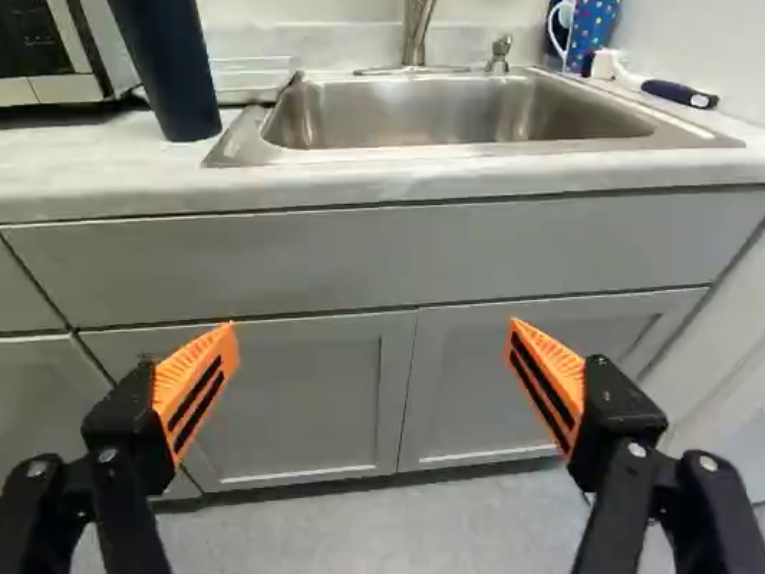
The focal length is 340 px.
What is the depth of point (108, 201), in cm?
33.8
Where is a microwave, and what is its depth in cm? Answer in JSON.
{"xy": [6, 23], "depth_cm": 39.2}
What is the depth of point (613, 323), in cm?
52.8
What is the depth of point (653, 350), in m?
0.59
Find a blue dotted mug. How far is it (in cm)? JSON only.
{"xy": [596, 10], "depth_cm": 66.1}
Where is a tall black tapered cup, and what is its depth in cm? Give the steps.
Pixel: (152, 2)
Opposite edges: (133, 59), (204, 43)
Span in pixels = sqrt((204 - 133)^2 + (59 - 43)^2) = 73 px
Real span ≈ 7.6 cm
Depth = focal length * real span / span in pixels = 340 * 7.6 / 73 = 35.4 cm
